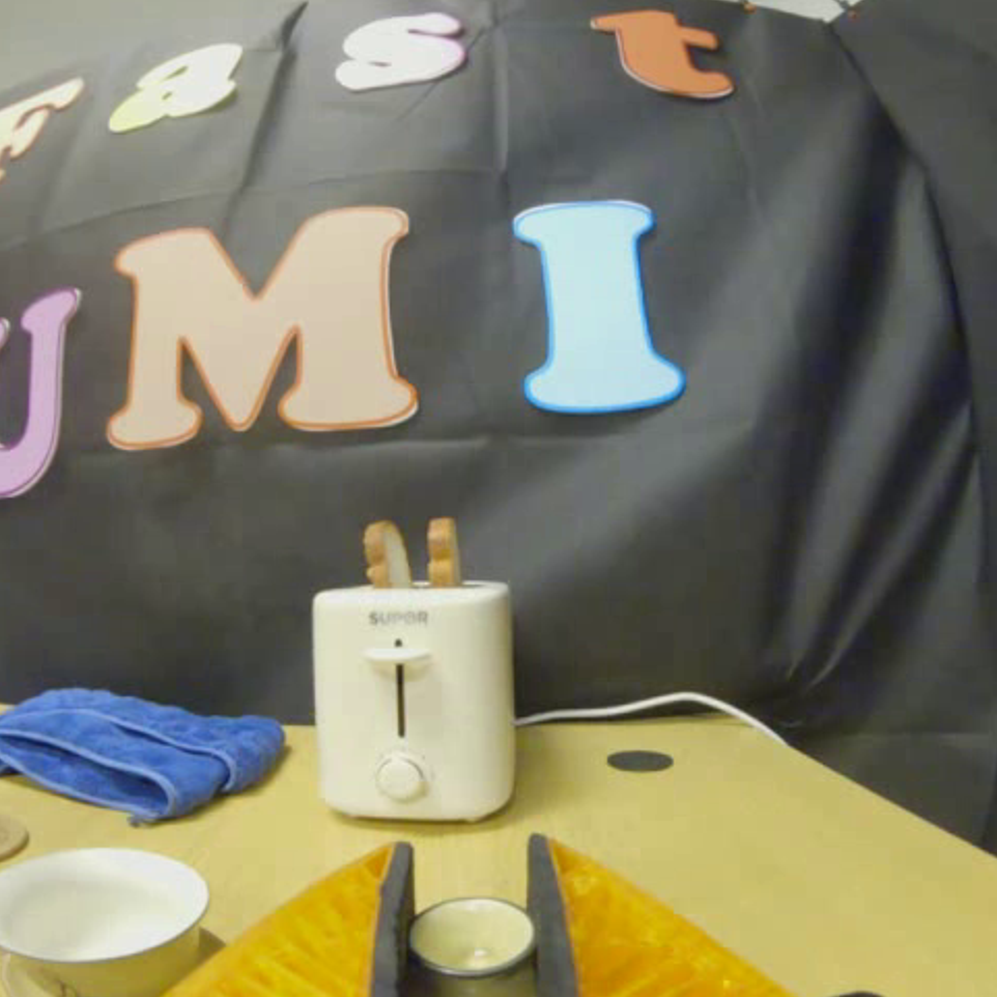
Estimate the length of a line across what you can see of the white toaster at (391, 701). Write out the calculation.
Actual size ≈ 13.5 cm
Endpoints: (316, 701), (513, 701)
Apparent size = 513 - 316 = 197 px
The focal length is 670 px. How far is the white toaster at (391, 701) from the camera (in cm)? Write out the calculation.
Depth = focal length · actual size / apparent size = 670 · 13.5 / 197 = 45.9 cm
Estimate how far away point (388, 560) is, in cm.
53.2
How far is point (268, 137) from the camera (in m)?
0.723
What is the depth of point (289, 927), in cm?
10.2
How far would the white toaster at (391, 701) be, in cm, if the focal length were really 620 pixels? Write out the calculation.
Depth = focal length · actual size / apparent size = 620 · 13.5 / 197 = 42.5 cm
